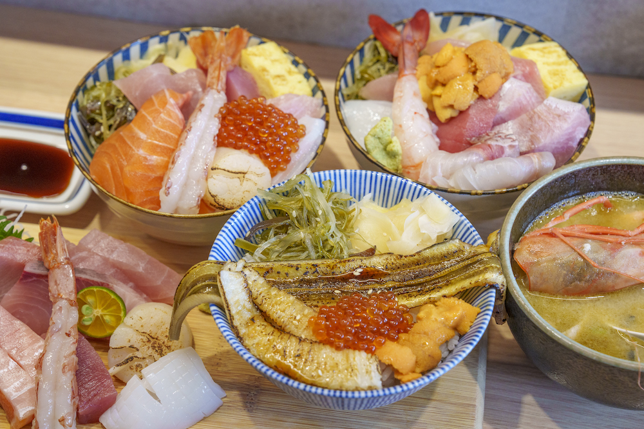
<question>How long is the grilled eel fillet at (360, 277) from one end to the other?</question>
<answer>~5.9 in</answer>
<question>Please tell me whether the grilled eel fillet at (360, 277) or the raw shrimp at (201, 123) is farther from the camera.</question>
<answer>the raw shrimp</answer>
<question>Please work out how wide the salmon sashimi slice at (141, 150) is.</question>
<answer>~1.4 in</answer>
